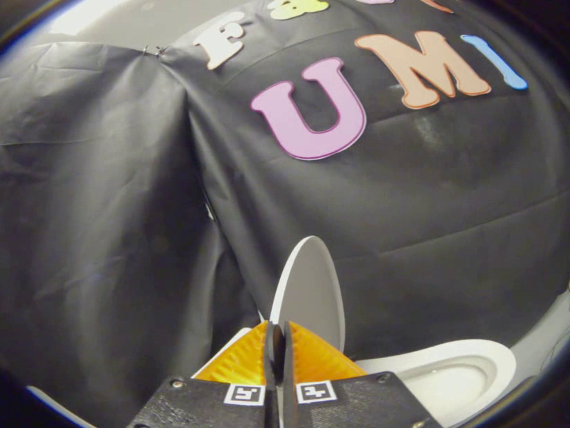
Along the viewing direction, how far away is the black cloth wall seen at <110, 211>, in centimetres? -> About 37.4 cm
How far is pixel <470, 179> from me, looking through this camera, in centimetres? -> About 39.4 cm
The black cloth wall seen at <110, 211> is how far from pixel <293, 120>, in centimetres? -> About 52.5 cm
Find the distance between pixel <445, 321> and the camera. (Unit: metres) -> About 0.421 m
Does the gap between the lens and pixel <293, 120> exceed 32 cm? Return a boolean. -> True
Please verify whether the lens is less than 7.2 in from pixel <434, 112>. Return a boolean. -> False
